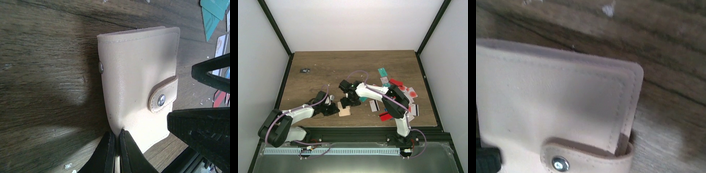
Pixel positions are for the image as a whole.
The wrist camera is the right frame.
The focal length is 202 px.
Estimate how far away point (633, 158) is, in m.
0.114
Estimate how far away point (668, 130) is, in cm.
10.2
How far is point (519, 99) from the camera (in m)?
0.094
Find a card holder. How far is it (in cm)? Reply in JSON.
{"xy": [552, 103], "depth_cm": 9.1}
